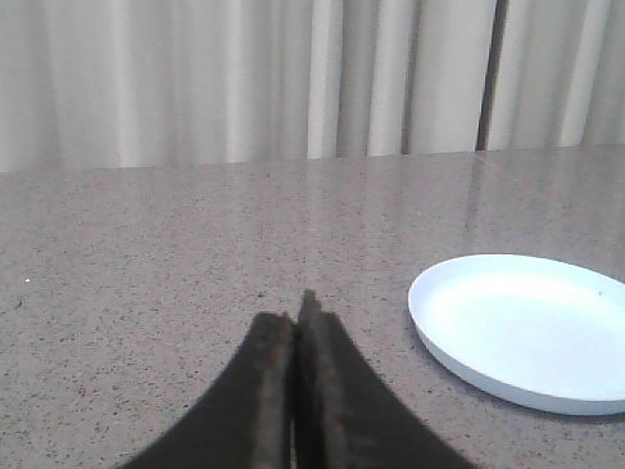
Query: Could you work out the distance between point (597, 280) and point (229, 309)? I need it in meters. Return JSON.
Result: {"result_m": 0.288}
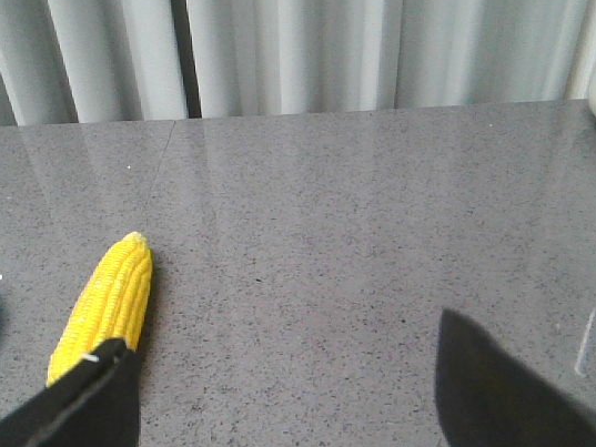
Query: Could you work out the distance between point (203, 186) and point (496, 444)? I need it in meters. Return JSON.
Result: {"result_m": 0.536}
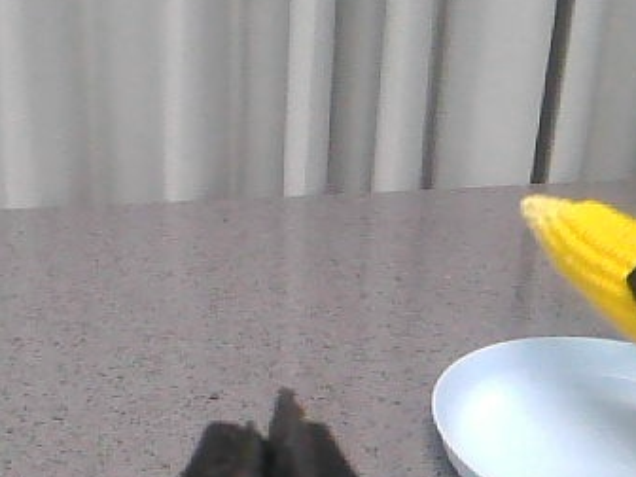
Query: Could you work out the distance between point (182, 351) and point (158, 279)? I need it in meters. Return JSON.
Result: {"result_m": 0.113}
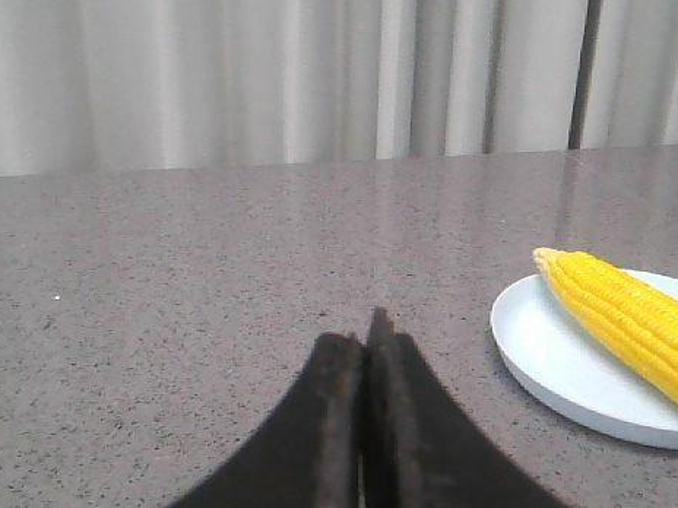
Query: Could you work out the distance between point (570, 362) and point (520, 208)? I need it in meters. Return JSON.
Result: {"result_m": 0.270}
